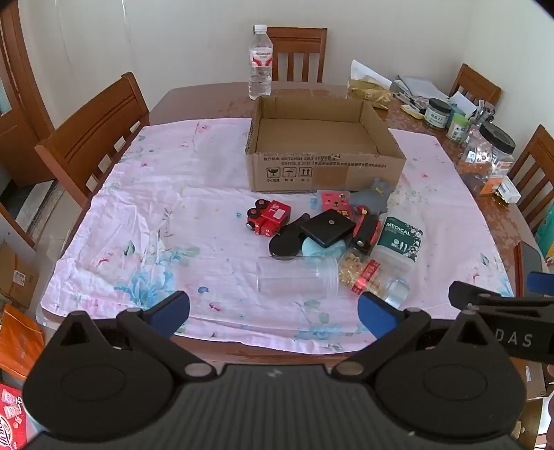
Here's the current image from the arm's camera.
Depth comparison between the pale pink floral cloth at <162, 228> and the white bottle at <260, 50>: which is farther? the white bottle
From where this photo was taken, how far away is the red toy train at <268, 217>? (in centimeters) 34.6 centimeters
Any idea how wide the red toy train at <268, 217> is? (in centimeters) 5.6 centimeters
